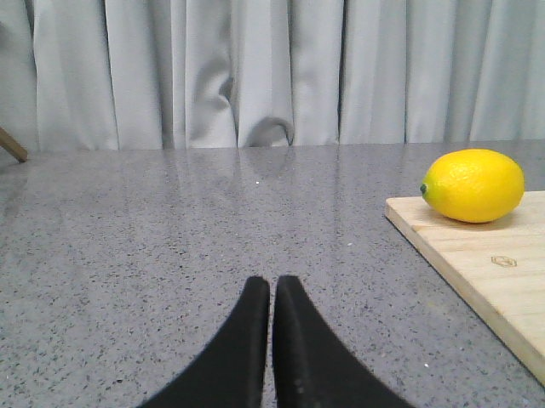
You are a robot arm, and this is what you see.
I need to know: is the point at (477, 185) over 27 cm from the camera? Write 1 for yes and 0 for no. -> 1
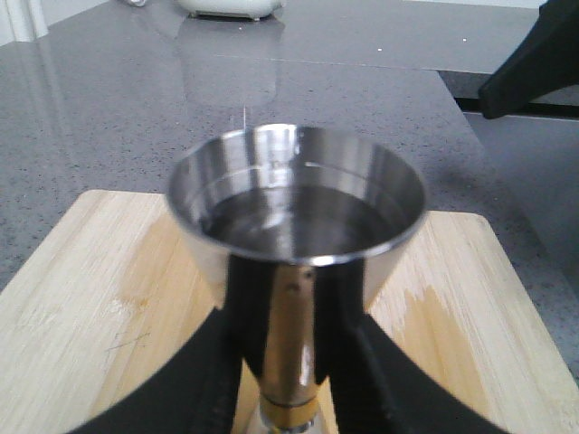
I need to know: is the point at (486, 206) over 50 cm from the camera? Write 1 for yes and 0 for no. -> 0
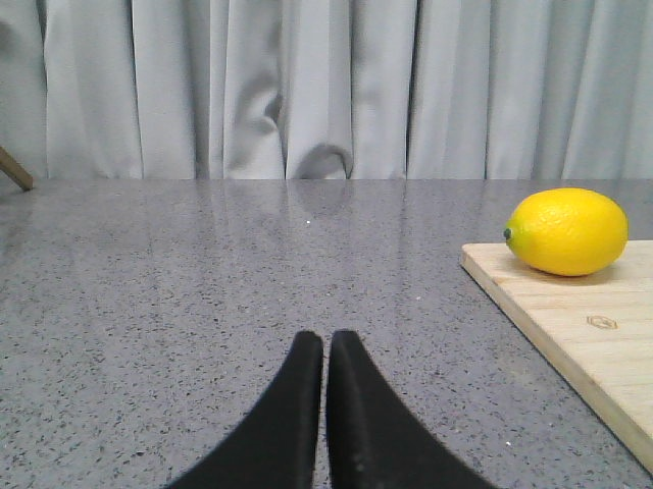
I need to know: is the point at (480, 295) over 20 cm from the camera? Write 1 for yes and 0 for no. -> 1
